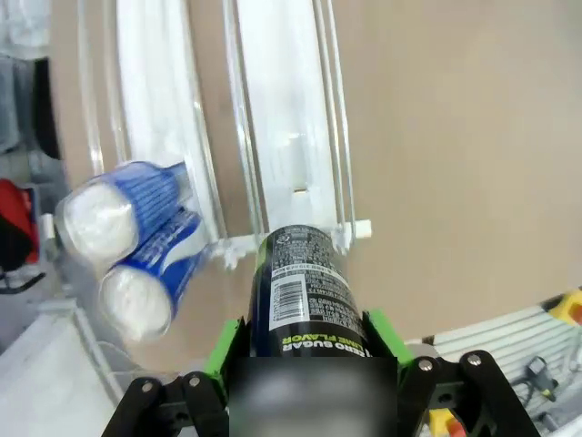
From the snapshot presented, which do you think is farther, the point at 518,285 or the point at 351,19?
the point at 518,285

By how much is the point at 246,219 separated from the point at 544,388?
2.707 ft

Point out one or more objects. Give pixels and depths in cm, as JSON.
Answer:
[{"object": "dark can", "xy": [304, 289], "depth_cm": 13.3}]

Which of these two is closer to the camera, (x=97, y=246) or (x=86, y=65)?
(x=97, y=246)

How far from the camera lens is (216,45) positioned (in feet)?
0.829

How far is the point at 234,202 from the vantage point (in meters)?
0.302

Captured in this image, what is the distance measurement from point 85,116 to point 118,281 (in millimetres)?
200

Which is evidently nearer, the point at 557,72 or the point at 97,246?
the point at 97,246

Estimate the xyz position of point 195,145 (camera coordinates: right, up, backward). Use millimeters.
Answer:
(-91, 80, -277)

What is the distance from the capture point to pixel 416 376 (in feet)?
0.308

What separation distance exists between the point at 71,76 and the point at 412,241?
0.393 m

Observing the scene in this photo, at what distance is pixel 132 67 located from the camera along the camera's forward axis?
0.817 feet

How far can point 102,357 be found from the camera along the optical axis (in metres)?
1.410

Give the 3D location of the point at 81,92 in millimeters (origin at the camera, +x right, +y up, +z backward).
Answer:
(-215, 141, -256)

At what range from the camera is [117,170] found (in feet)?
0.595

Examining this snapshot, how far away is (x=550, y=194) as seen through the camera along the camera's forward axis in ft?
1.051

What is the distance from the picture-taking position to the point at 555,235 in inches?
13.36

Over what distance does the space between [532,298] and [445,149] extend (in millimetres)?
257
